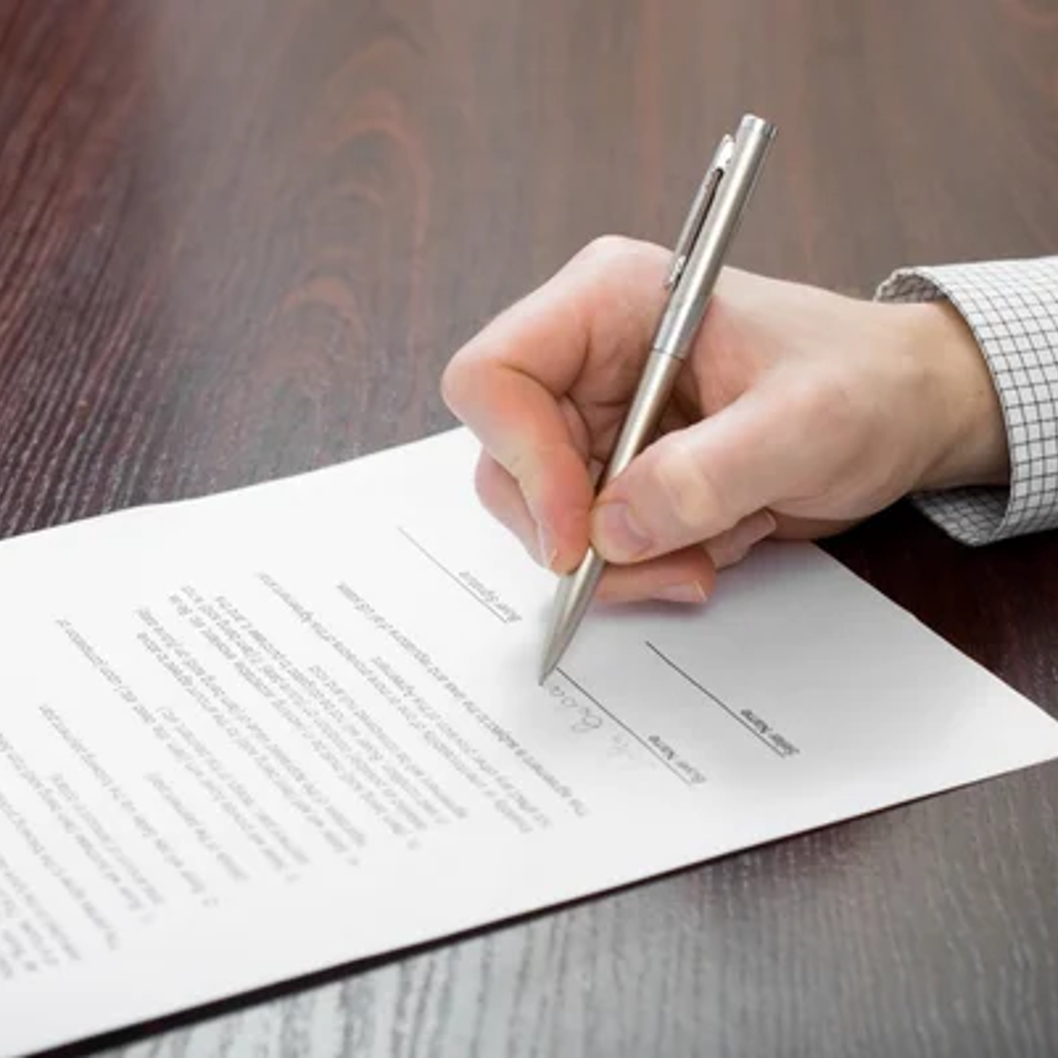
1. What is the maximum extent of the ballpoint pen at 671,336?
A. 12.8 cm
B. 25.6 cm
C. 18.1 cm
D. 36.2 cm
A
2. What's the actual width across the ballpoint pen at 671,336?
0.8 cm
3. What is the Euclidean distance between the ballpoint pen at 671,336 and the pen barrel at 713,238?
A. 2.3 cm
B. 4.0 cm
A
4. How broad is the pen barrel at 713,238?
0.8 cm
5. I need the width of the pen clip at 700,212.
0.3 cm
